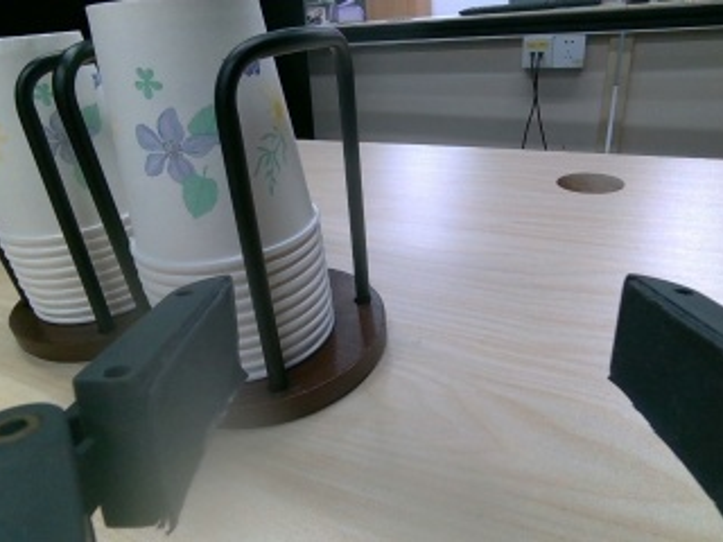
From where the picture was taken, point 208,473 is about seventeen centimetres away.
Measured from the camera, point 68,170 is twenty-one centimetres away.
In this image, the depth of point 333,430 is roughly eighteen centimetres.
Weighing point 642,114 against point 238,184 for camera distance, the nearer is point 238,184.
